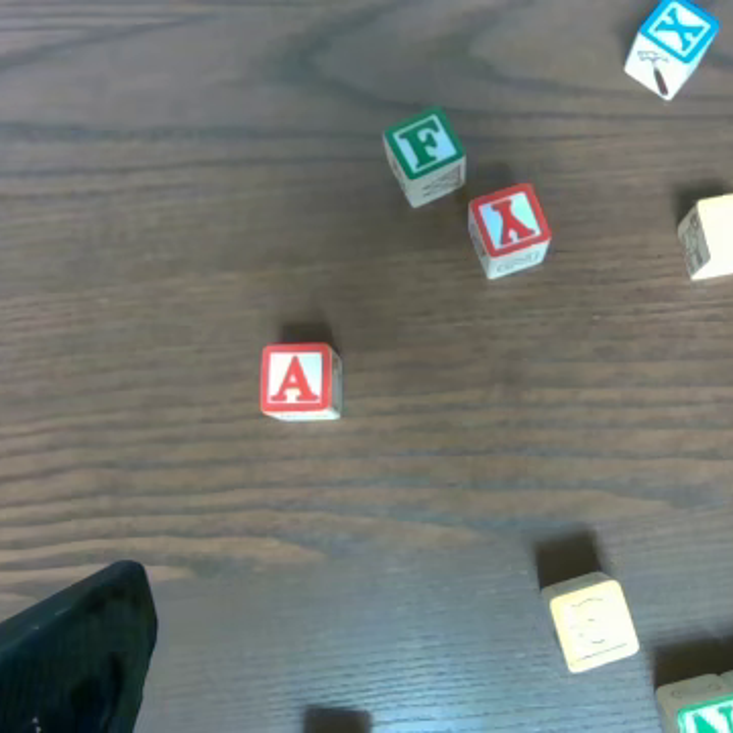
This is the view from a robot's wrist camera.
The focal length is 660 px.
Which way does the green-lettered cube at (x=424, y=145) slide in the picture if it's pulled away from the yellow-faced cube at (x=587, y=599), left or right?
left
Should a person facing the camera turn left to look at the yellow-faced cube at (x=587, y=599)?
yes
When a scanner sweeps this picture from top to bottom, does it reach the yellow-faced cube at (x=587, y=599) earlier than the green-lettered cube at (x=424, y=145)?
no
